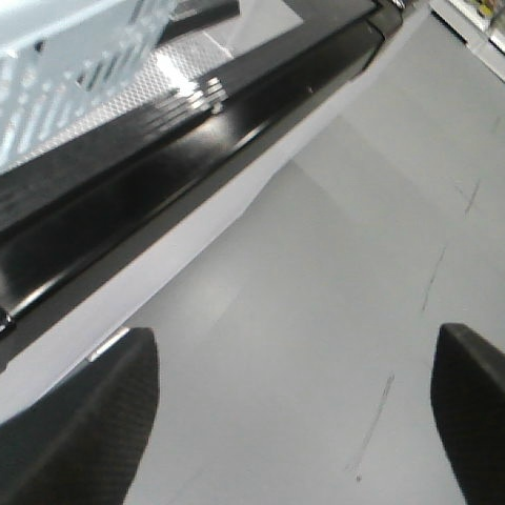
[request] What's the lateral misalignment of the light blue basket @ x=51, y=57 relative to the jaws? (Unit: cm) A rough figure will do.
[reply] left by 11
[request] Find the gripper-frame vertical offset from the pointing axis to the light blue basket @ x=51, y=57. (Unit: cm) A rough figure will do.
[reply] up by 6
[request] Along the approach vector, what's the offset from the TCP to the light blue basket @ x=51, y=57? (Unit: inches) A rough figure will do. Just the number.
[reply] 6
